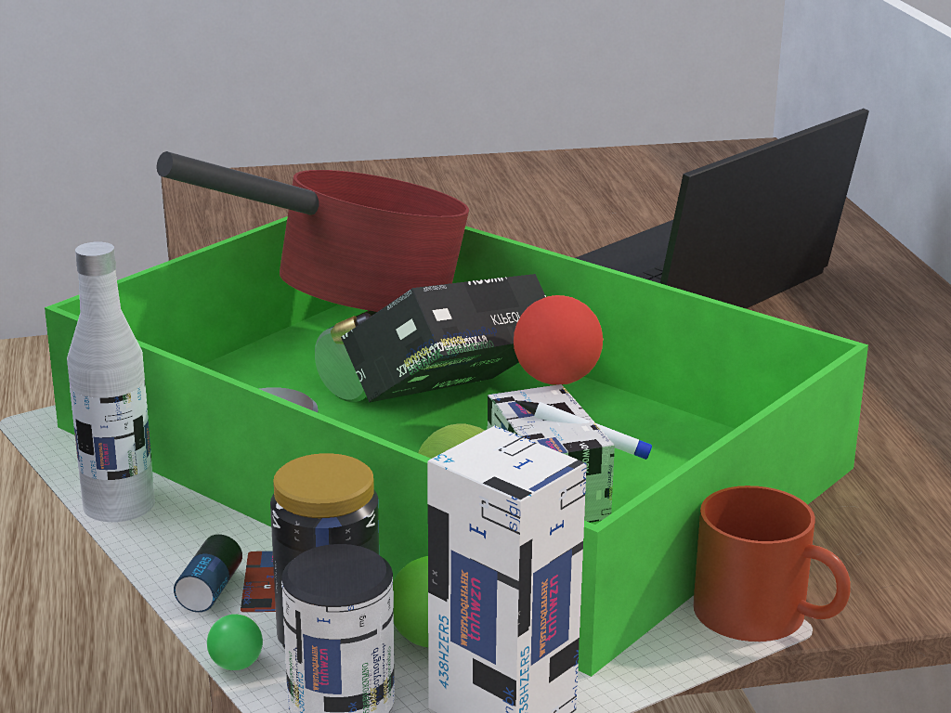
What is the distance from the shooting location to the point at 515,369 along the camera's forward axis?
1.648 metres

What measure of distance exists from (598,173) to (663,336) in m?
0.685

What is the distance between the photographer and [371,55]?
12.555ft

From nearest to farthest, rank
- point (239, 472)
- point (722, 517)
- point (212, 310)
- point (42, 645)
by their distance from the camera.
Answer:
point (722, 517) < point (239, 472) < point (212, 310) < point (42, 645)

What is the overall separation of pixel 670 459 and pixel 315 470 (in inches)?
16.30

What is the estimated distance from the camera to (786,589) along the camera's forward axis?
1.221 metres

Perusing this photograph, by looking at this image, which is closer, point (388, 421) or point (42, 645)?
point (388, 421)

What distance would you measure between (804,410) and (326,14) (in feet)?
8.544

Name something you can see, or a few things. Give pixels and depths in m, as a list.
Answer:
- battery (208, 573): 1.258 m
- can (339, 630): 1.093 m

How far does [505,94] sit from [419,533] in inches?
110.23

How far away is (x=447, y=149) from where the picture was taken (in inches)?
156.41

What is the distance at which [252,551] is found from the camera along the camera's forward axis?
4.400 ft

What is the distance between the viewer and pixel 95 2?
360.9 centimetres

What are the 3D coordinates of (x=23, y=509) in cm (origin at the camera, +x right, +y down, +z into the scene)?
(-85.7, 29.0, 316.9)

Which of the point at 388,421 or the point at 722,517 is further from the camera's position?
the point at 388,421

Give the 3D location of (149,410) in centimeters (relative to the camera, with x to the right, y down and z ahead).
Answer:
(-27.9, 4.7, 143.3)

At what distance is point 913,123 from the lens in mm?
1926

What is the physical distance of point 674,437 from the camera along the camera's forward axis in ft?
4.987
